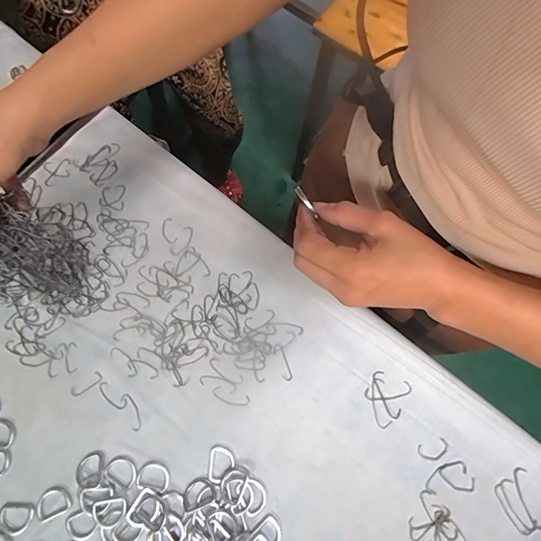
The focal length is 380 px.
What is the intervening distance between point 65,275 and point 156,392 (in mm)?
174

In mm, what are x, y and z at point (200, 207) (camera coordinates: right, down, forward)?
(-87, -78, 468)

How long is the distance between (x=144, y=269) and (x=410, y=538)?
1.294 ft

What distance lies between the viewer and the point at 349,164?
0.365m

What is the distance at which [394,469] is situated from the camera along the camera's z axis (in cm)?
38.4

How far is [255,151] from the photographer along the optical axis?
1.433 metres

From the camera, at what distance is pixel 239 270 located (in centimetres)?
44.6

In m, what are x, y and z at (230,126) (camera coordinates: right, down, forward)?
(-0.094, -0.336, 0.886)

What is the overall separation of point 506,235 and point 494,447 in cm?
26.0

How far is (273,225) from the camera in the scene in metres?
1.351

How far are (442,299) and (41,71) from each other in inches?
12.76

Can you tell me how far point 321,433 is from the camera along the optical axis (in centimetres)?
39.3

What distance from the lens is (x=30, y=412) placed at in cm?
40.2

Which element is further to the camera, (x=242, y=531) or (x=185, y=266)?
(x=185, y=266)

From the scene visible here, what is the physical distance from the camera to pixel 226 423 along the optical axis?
40.0 cm

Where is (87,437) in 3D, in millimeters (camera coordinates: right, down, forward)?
(-191, 174, 395)

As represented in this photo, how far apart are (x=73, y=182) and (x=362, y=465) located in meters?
0.473

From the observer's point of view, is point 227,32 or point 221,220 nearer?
point 227,32

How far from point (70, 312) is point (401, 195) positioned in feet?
1.223

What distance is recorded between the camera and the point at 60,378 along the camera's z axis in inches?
16.21

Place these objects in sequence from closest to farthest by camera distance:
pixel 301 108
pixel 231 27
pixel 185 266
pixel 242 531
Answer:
1. pixel 231 27
2. pixel 242 531
3. pixel 185 266
4. pixel 301 108

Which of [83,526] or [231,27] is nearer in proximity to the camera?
[231,27]

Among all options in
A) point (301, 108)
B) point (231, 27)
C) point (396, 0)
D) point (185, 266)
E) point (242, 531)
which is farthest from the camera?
point (301, 108)
